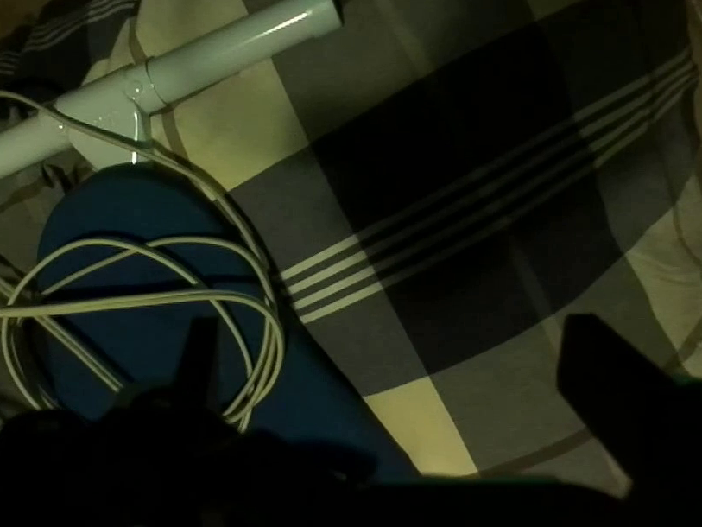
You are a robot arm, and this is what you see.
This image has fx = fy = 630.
i need the depth for pixel (x=293, y=381)
[cm] Just the number.
39.1
What distance separates pixel (x=443, y=474) from the camera? [cm] Just the number.
41.0
Looking at this photo, what's the depth of pixel (x=550, y=229)? [cm] Just the number.
38.4
